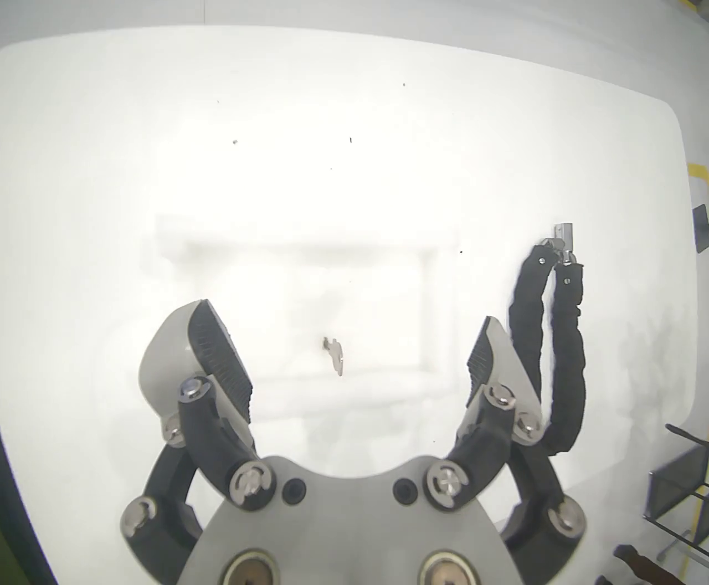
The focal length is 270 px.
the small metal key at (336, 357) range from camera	0.252 m.
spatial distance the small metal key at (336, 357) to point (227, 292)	0.113 m.
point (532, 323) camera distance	0.308 m.
